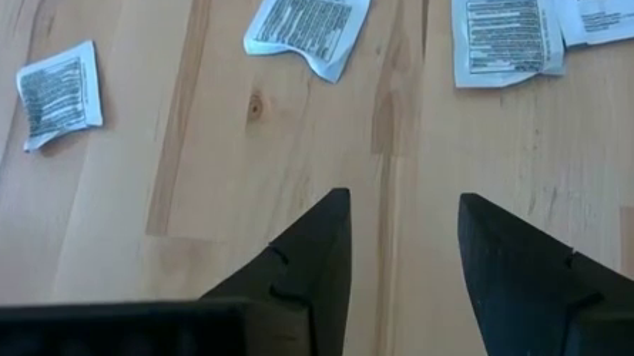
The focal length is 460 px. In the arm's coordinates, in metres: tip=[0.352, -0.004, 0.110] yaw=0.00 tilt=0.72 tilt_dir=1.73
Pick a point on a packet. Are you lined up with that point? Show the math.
Packet: at (611, 4)
Going straight down, the gripper lands at: (423, 254)
Offset right in the picture ≈ 0.094 m
Offset up in the picture ≈ 0.112 m
Picture right, in the arm's axes = (cos(yaw), sin(yaw)) = (cos(0.00), sin(0.00)) = (1.000, 0.000)
Picture up, in the arm's axes = (-sin(yaw), cos(yaw)) = (0.000, 1.000)
Move = offset right × picture right + offset up × picture up = 0.094 × (1.000, 0.000) + 0.112 × (0.000, 1.000) = (0.094, 0.112) m
Target = tip + move = (0.352, -0.004) + (0.094, 0.112) = (0.446, 0.108) m
Length of the move = √(0.094² + 0.112²) = 0.146 m
Lined up (within 0.02 m)? 0.146 ≥ 0.02, so no
